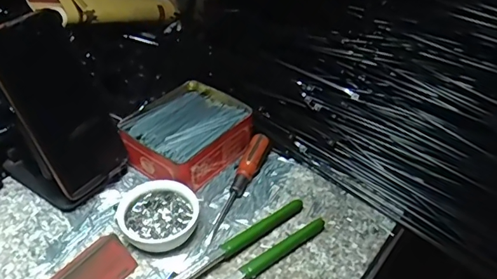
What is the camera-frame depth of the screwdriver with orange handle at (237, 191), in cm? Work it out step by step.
Opposite edges: (267, 137), (208, 244)
Real span across the view ~ 12.5 cm
Apparent span = sqrt((267 - 208)**2 + (244 - 137)**2) = 122 px
Focal length ~ 470 px
Depth = focal length * real span / apparent span = 470 * 12.5 / 122 = 48.2 cm
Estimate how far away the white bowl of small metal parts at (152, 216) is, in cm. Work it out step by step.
Opposite edges: (114, 216), (198, 216)
Real span across the view ~ 7.8 cm
Apparent span = 198 - 114 = 84 px
Depth = focal length * real span / apparent span = 470 * 7.8 / 84 = 43.6 cm
